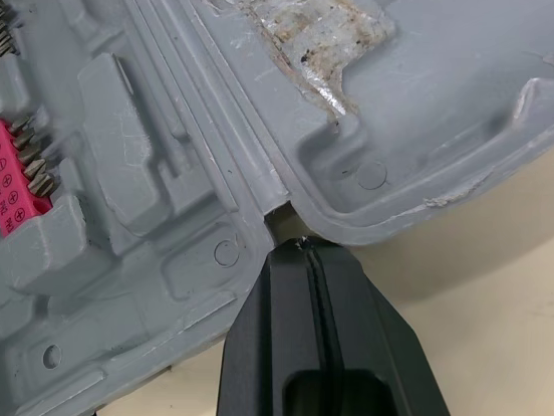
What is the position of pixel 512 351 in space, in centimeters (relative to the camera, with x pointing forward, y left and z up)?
(9.3, -5.5, -3.4)

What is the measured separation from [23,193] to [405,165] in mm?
124

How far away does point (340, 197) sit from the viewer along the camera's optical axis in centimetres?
10.6

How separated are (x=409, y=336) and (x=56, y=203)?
0.111 m

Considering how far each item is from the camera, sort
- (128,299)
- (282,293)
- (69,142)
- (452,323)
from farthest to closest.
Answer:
(69,142) → (128,299) → (452,323) → (282,293)

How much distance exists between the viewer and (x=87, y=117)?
129 mm

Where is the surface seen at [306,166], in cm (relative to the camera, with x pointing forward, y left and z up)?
(10.5, -0.8, 1.1)

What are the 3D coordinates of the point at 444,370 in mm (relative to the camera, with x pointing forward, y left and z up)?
(96, -41, -39)

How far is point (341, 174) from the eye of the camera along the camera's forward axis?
108 mm

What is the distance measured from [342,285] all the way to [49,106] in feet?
0.456

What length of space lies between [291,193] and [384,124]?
3.4 cm

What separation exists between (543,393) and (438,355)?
0.023 meters

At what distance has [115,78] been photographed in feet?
0.426

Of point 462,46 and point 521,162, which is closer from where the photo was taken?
point 521,162

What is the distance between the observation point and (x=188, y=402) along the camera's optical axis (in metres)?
0.111

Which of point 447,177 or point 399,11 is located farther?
point 399,11

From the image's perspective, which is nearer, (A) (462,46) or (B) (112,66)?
(A) (462,46)

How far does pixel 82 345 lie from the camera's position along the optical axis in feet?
0.399

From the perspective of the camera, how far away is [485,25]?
10.7 cm

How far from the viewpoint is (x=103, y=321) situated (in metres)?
0.122

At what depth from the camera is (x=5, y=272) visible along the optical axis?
122mm

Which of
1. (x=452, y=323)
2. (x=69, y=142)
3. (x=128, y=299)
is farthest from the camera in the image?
(x=69, y=142)
